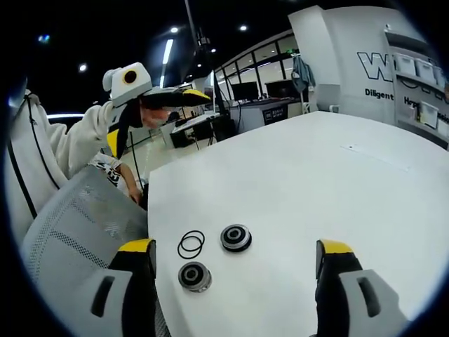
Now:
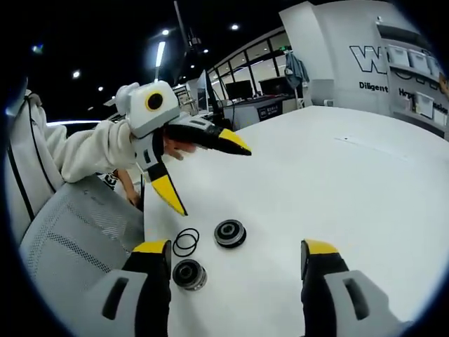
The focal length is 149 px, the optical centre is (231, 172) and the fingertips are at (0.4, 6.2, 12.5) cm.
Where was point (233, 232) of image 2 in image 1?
[239, 237]
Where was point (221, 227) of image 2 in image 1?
[227, 232]
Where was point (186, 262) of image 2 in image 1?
[191, 264]
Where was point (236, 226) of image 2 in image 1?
[242, 231]
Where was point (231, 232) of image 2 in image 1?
[238, 236]
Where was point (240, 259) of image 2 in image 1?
[246, 263]
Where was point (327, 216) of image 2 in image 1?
[331, 223]
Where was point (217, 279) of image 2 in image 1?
[223, 282]
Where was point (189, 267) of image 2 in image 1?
[194, 270]
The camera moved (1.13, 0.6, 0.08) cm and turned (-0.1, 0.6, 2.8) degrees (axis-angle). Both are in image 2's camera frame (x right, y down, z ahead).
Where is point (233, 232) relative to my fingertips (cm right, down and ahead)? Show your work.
Same point in image 1: (239, 237)
Lens distortion: small
With the camera's turn undone = (239, 237) rotated by (0.1, -0.6, -2.8) degrees = (241, 236)
Shift in x = 241 - 233 = 8 px, too small to triangulate
Depth: about 18.9 cm
Right of the camera: about 0.2 cm
Down from the camera: about 8.1 cm
Offset = (right, down, depth) - fingertips = (0.2, 8.1, 18.9) - (0.4, 6.2, 12.5) = (-0.2, 1.9, 6.4) cm
Would closing now pinch that exact spot? no
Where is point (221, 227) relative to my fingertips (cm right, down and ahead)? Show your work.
Same point in image 1: (227, 232)
Lens distortion: small
With the camera's turn undone = (227, 232) rotated by (0.1, -0.6, -2.8) degrees = (228, 232)
Shift in x = 228 - 221 = 7 px, too small to triangulate
Depth: about 20.2 cm
Right of the camera: about -1.4 cm
Down from the camera: about 7.9 cm
Offset = (right, down, depth) - fingertips = (-1.4, 7.9, 20.2) - (0.4, 6.2, 12.5) = (-1.8, 1.7, 7.7) cm
Would closing now pinch that exact spot? no
